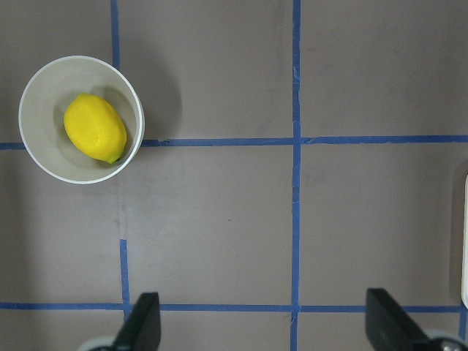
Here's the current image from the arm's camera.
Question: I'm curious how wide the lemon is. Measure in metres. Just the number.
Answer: 0.085

